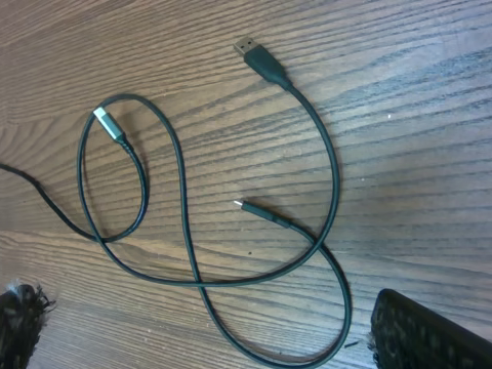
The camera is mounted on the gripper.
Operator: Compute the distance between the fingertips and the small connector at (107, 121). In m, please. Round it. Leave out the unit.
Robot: 0.23
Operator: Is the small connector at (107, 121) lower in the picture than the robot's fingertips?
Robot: no
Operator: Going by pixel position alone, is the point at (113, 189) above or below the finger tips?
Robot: above
